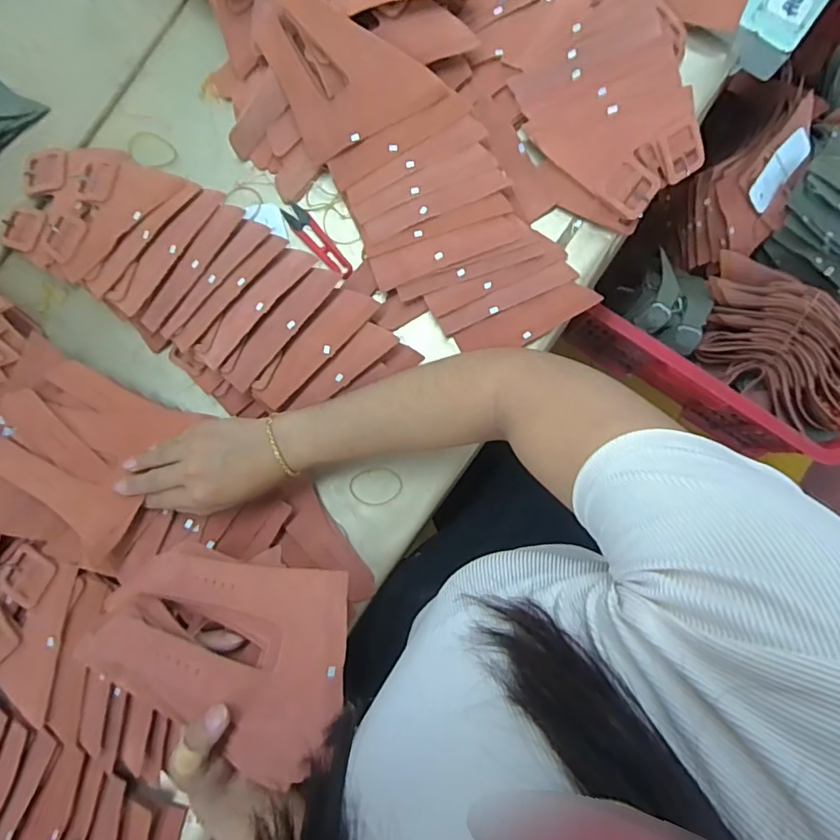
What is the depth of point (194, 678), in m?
0.35
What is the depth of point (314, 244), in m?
0.56
